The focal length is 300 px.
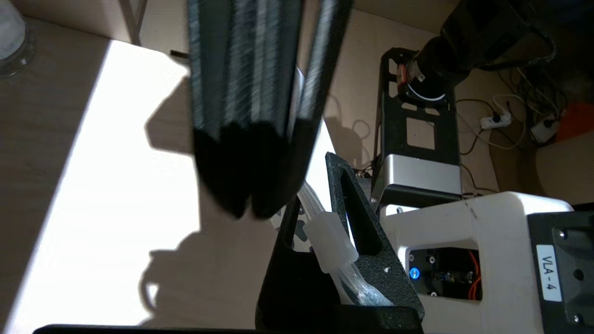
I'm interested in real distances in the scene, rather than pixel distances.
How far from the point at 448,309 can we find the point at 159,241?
0.277 m

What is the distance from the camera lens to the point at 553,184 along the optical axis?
4.050 ft

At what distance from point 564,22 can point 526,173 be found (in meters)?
0.639

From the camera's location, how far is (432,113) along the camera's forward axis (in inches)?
21.32

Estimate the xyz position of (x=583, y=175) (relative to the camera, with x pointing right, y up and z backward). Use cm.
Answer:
(113.4, -1.8, -116.1)

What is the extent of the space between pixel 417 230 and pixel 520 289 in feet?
0.485

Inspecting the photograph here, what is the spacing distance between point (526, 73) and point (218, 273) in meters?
1.898

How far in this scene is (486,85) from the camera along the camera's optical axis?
145.3 centimetres

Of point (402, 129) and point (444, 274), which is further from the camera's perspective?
point (402, 129)

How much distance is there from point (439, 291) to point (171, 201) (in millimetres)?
418

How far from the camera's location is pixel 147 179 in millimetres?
251

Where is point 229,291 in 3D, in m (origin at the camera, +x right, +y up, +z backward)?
(-0.053, -0.098, -0.245)

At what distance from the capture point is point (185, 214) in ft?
0.827

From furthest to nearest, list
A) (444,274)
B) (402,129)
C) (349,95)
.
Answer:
1. (349,95)
2. (402,129)
3. (444,274)

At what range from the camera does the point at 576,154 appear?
3.948 ft

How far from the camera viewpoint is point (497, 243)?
264mm

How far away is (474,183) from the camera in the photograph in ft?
4.192

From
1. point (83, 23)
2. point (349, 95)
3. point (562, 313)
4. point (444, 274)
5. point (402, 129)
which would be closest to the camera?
point (562, 313)

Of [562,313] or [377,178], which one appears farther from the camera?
[377,178]

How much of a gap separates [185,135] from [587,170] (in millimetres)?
1525

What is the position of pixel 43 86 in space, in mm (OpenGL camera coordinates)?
(-207, 70, -249)

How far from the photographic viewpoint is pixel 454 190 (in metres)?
0.494

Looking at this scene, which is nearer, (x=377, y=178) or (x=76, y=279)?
(x=76, y=279)
